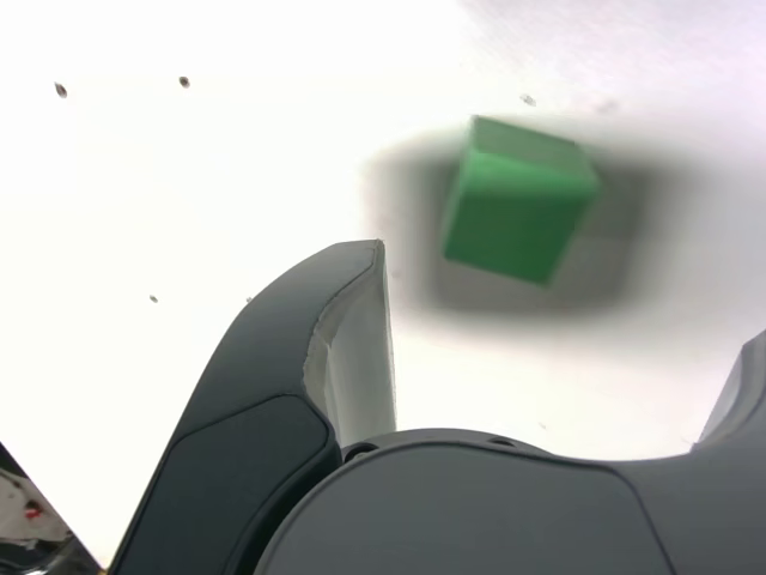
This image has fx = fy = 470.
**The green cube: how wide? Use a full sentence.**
To fit around the green cube, the fingers should spread 1.6 in.

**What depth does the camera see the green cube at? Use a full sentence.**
Relative to the camera, the green cube sits at a depth of 5.7 in.

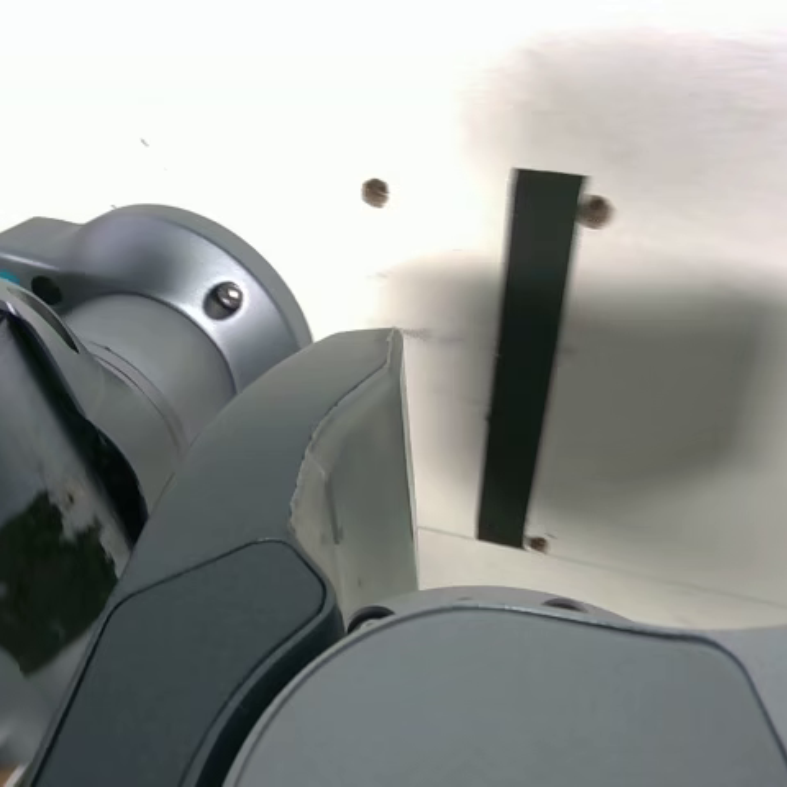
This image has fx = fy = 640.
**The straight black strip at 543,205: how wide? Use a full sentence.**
To fit around the straight black strip at 543,205, the fingers should spread 0.7 in.

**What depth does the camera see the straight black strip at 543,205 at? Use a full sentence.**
Relative to the camera, the straight black strip at 543,205 sits at a depth of 7.2 in.

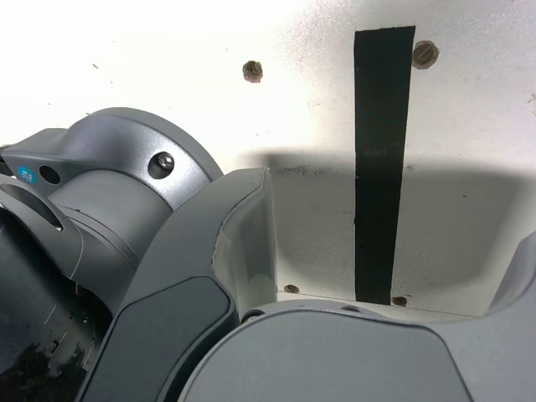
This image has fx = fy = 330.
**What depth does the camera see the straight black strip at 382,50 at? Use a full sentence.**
Relative to the camera, the straight black strip at 382,50 sits at a depth of 4.6 in.

